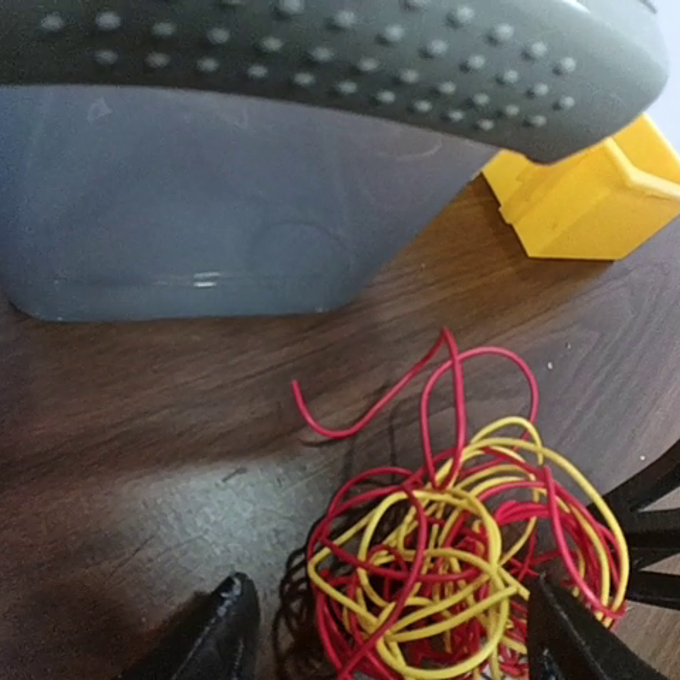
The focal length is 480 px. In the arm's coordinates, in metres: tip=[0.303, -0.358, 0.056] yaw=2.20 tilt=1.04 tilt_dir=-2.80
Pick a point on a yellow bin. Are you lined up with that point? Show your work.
Yellow bin: pixel (591, 206)
Going straight down, the gripper lands at: (369, 602)
Gap right in the picture ≈ 0.099 m
Gap up in the picture ≈ 0.167 m
Picture right, in the arm's axes = (cos(yaw), sin(yaw)) = (cos(2.20), sin(2.20)) = (-0.589, 0.808)
Picture up, in the arm's axes = (-sin(yaw), cos(yaw)) = (-0.808, -0.589)
Move = gap right * picture right + gap up * picture up = 0.099 * (-0.589, 0.808) + 0.167 * (-0.808, -0.589) = (-0.193, -0.018) m
Target = tip + move = (0.303, -0.358) + (-0.193, -0.018) = (0.110, -0.376) m
Length of the move = sqrt((-0.193)^2 + (-0.018)^2) = 0.194 m
Lined up (within 0.02 m)? 0.194 >= 0.02, so no
